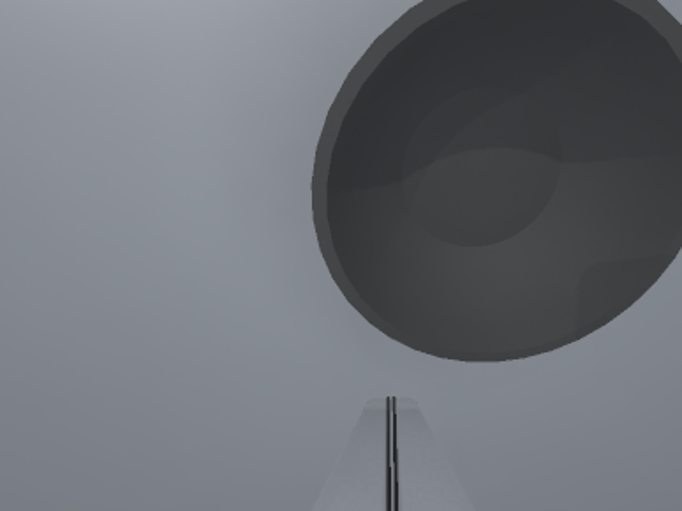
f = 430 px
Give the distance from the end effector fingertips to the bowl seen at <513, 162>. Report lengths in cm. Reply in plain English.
Distance from the claw tips to the bowl is estimated at 7.1 cm.

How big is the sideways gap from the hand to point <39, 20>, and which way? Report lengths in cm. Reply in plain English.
Relative to the jaws, the side-to-side position of point <39, 20> is 7.8 cm to the left.

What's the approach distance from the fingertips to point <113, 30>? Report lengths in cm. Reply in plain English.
To be level with point <113, 30>, the gripper must still advance 3.6 cm.

